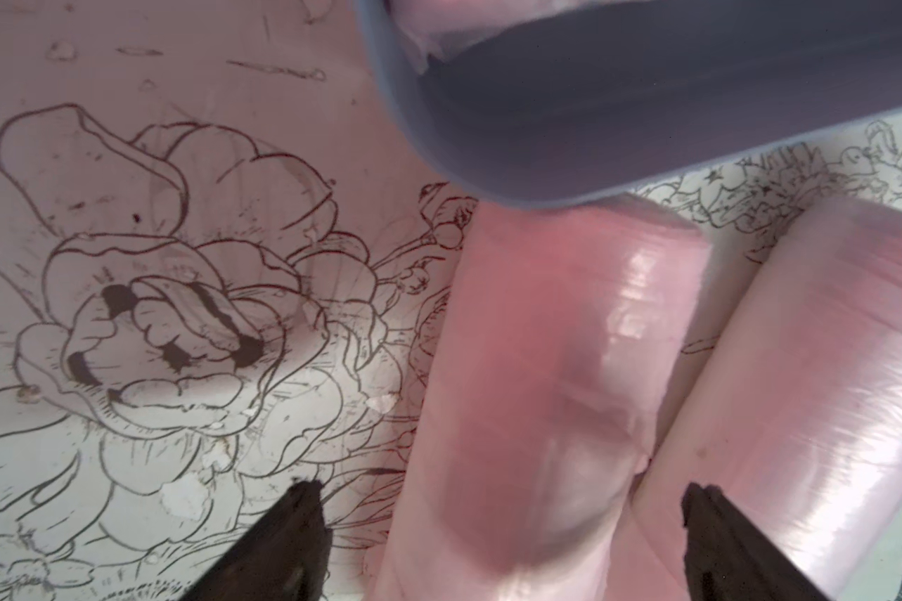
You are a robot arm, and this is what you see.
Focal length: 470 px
1. Teleop check: in the wrist view, should I jog up or down to line up with the loose roll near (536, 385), and how far? In mm, please. Use signs: + is up.
30
2. Depth estimate for the loose roll, please. In mm, please.
84
3. How far does the loose roll sit to either side of the jaws? In mm, please. Count left as positive.
-5
